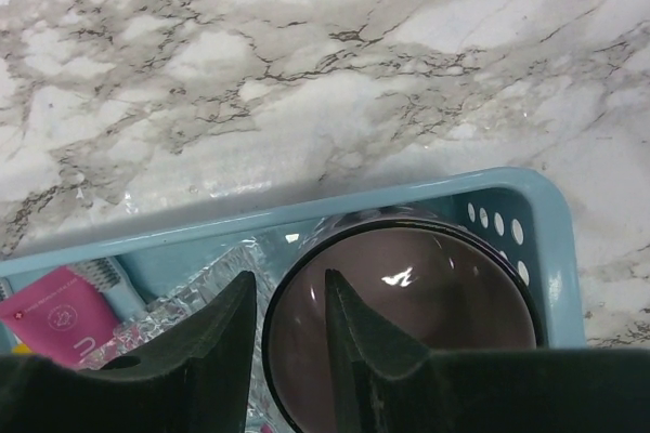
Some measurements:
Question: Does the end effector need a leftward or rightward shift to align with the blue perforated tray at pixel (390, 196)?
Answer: Right

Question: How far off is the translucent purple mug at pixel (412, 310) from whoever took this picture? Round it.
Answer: 20 cm

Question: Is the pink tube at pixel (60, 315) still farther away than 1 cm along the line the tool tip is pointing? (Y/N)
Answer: Y

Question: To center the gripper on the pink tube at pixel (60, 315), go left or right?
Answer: Left

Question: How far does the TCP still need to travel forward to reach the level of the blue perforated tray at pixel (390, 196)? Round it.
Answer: 1 cm

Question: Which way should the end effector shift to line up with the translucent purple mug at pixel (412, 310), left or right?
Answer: Right

